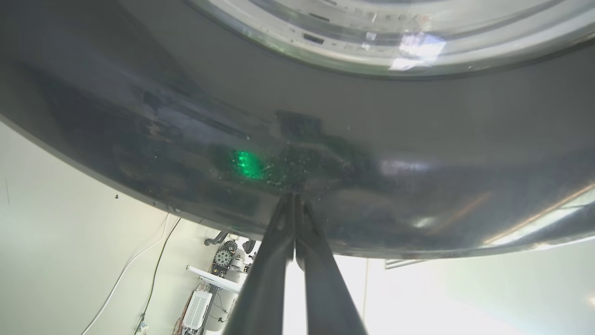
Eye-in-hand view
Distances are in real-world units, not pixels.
- point 122,202 to point 134,253 dist: 29.8cm
- point 94,313 or point 51,201 in front: point 51,201
- distance between point 69,241 and point 127,270: 41.0cm
- sensor-to-point 122,202 distance: 77.9cm
- point 51,201 distance from point 71,204: 6.2cm
- nearer to lens (point 69,241 / point 127,270): point 69,241
- depth of point 71,204: 54.5cm
